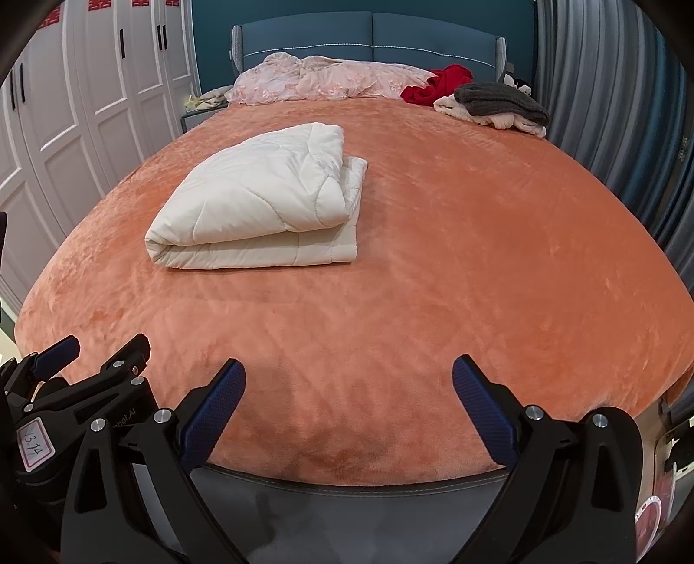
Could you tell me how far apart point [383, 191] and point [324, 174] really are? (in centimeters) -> 19.7 centimeters
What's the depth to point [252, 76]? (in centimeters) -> 116.6 centimeters
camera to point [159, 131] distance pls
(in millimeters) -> 1269 millimeters
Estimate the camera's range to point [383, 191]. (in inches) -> 16.6 inches
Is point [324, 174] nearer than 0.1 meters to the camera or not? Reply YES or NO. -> NO
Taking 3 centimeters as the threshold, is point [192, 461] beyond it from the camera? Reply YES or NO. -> YES
